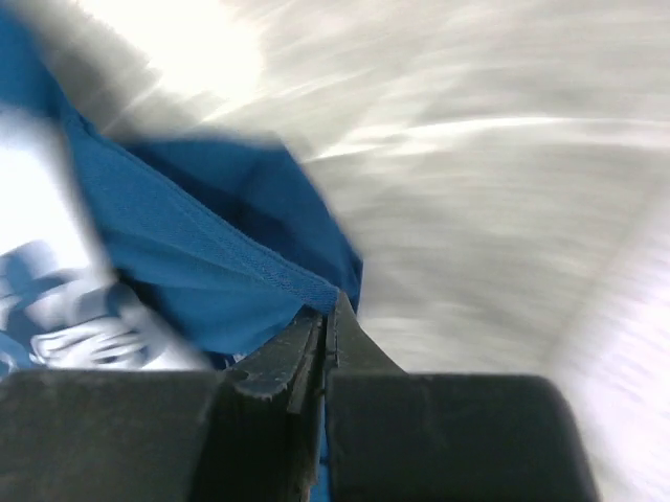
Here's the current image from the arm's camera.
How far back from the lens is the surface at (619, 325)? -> I'd estimate 26.7 cm.
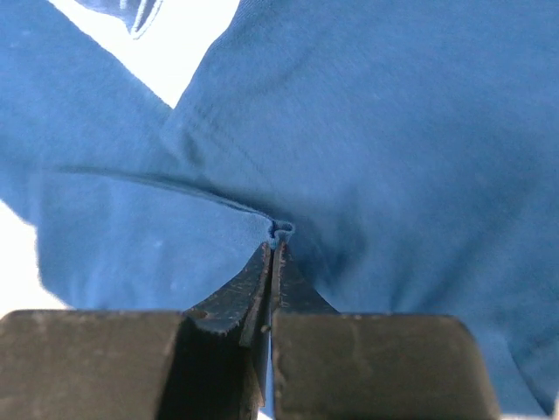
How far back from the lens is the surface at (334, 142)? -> I'd estimate 14.8 cm.
